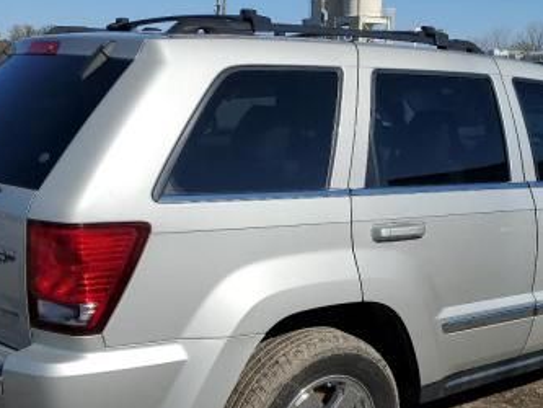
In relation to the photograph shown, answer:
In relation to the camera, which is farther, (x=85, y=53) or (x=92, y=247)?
(x=85, y=53)

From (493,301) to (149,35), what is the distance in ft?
5.93

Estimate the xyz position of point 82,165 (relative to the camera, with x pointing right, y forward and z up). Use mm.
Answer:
(-596, 2781, 118)

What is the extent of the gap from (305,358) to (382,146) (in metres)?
0.92

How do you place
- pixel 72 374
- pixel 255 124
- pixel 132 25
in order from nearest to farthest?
pixel 72 374 < pixel 255 124 < pixel 132 25

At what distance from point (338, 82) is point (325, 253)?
694mm

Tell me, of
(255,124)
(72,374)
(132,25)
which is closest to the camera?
(72,374)

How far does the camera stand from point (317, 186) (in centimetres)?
318

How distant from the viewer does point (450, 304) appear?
11.6 feet

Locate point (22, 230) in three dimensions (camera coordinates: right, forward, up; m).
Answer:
(-0.79, 2.77, -0.09)

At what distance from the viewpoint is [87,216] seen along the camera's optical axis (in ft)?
8.84

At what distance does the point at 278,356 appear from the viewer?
304 centimetres

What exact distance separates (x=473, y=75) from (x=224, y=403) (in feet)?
6.16

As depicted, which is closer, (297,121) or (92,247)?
(92,247)

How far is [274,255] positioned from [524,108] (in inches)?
64.5

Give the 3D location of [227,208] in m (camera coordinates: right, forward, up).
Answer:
(-0.15, 2.92, -0.02)

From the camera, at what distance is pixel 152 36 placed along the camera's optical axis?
3.08 metres

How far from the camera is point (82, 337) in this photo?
271 cm

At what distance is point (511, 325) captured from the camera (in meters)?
3.77

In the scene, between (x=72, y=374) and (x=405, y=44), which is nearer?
(x=72, y=374)

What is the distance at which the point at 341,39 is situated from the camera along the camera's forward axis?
355 cm

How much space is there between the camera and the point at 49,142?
2959 mm

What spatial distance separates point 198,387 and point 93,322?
0.42 metres
